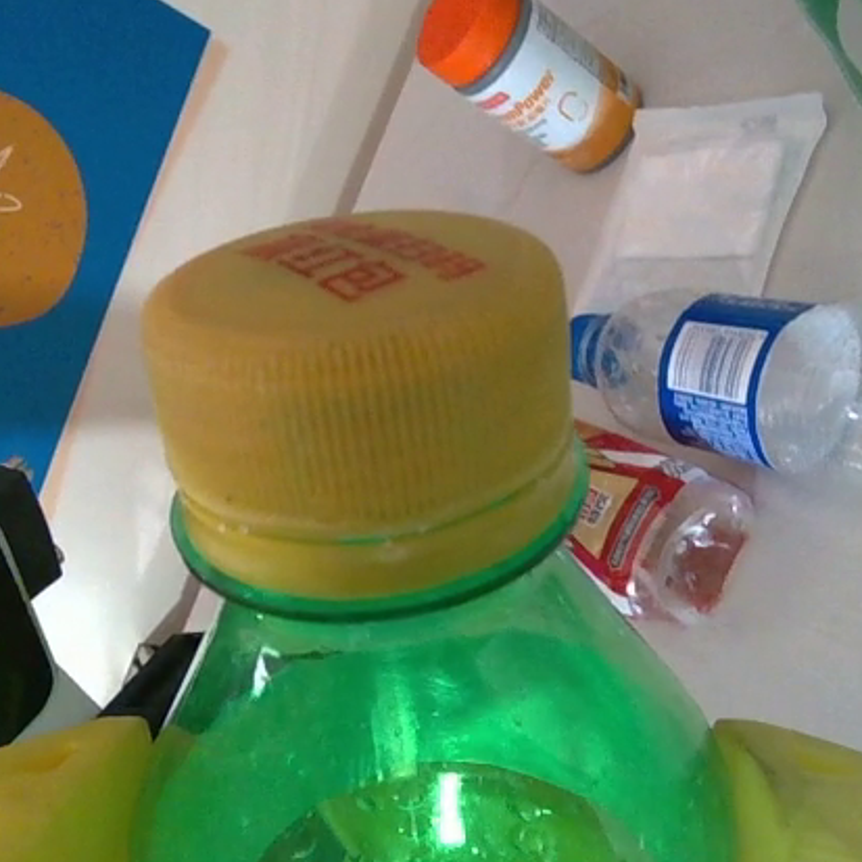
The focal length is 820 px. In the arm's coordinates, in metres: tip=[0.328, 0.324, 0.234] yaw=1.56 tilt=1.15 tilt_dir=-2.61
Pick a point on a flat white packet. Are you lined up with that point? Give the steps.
Flat white packet: pixel (698, 176)
Going straight down, the gripper lands at: (431, 760)
Gap right in the picture ≈ -0.057 m, after correcting for the viewing angle (in raw pixels, the point is right of the landing spot)
Gap up in the picture ≈ 0.263 m
Picture right, in the arm's axes = (cos(yaw), sin(yaw)) = (cos(1.56), sin(1.56)) = (0.011, 1.000)
Picture up, in the arm's axes = (-sin(yaw), cos(yaw)) = (-1.000, 0.011)
Move = gap right × picture right + gap up × picture up = -0.057 × (0.011, 1.000) + 0.263 × (-1.000, 0.011) = (-0.264, -0.054) m
Goal = tip + move = (0.328, 0.324) + (-0.264, -0.054) = (0.064, 0.270) m
Length of the move = √((-0.264)² + (-0.054)²) = 0.269 m
Lined up (within 0.02 m)? 0.269 ≥ 0.02, so no
